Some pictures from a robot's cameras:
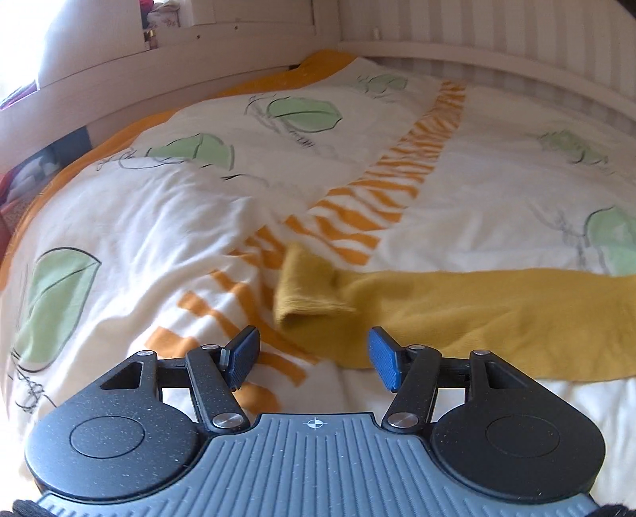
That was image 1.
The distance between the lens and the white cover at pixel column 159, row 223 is 0.200 m.
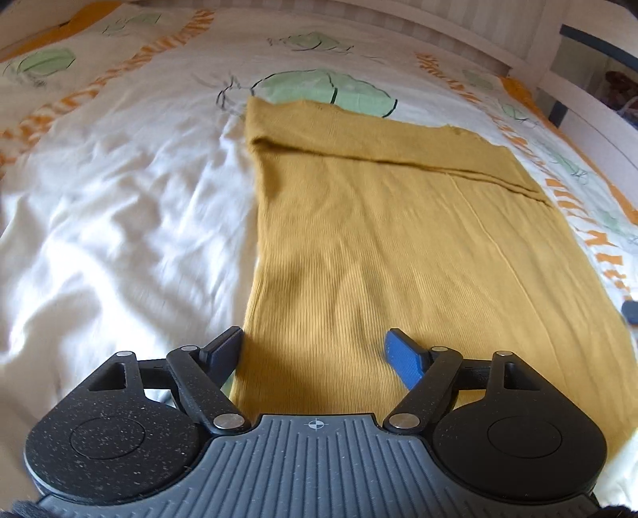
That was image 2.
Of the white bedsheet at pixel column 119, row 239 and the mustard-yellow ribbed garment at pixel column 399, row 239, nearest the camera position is the white bedsheet.
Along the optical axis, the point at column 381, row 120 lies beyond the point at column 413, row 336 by 0.186 m.
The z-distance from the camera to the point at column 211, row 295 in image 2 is 0.149 m.
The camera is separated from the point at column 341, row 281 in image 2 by 0.167 m.
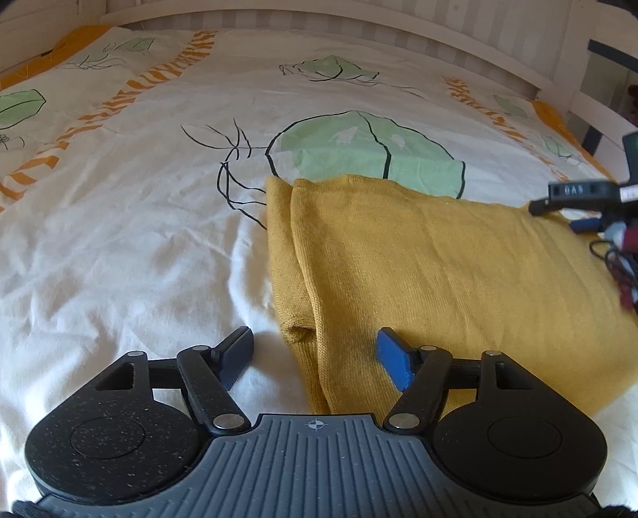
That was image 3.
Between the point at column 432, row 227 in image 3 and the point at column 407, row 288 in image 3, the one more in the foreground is the point at column 407, row 288 in image 3.
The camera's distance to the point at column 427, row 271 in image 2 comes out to 0.186 m.
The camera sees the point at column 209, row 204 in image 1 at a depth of 0.219 m.
